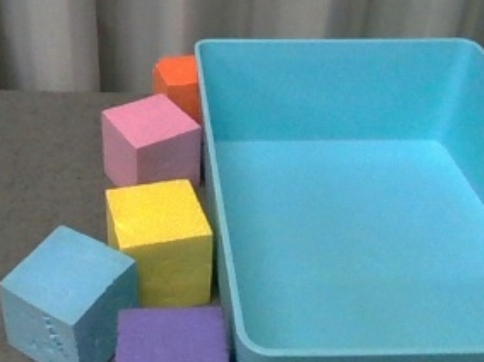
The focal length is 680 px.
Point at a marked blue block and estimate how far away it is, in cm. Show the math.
Location: (62, 297)
Endpoints: (31, 358), (104, 244)
Size in pixels = √((104 − 31)² + (358 − 244)²) = 135 px
Actual size ≈ 8.2 cm
Depth = focal length × actual size / size in pixels = 680 × 8.2 / 135 = 41.3 cm
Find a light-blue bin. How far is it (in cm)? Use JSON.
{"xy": [373, 164], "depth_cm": 59.8}
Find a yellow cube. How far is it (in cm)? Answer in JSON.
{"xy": [158, 224], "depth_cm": 44.1}
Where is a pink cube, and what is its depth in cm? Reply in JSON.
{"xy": [149, 139], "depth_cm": 52.4}
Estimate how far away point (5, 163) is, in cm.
60.7
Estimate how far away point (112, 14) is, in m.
0.714
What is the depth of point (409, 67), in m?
0.597
